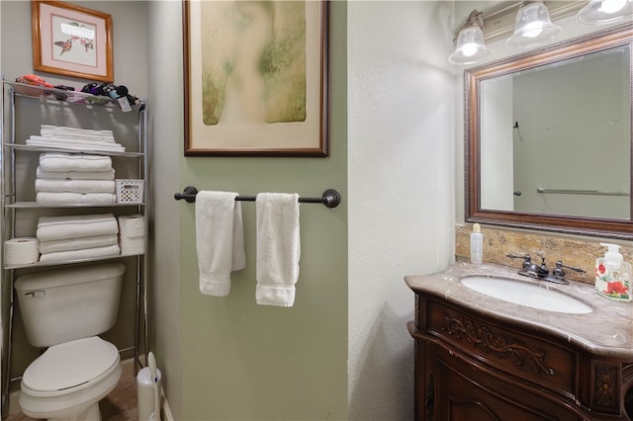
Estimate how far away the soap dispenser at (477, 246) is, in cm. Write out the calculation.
Opposite edges: (476, 223), (476, 264)
True span: about 17.5 cm
Span in the image = 264 - 223 = 41 px
Focal length: about 300 px
Distance = focal length * true span / span in the image = 300 * 17.5 / 41 = 128.0 cm
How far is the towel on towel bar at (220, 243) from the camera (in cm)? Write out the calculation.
Opposite edges: (215, 191), (223, 296)
True span: about 38.9 cm
Span in the image = sqrt((223 - 215)^2 + (296 - 191)^2) = 105 px
Distance = focal length * true span / span in the image = 300 * 38.9 / 105 = 111.1 cm
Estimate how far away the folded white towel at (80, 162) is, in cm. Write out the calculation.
Opposite edges: (39, 162), (112, 162)
True span: about 38.3 cm
Span in the image = 112 - 39 = 73 px
Distance = focal length * true span / span in the image = 300 * 38.3 / 73 = 157.4 cm
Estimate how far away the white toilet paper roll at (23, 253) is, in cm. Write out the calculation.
Opposite edges: (3, 253), (39, 252)
True span: about 17.5 cm
Span in the image = sqrt((39 - 3)^2 + (253 - 252)^2) = 36 px
Distance = focal length * true span / span in the image = 300 * 17.5 / 36 = 145.8 cm
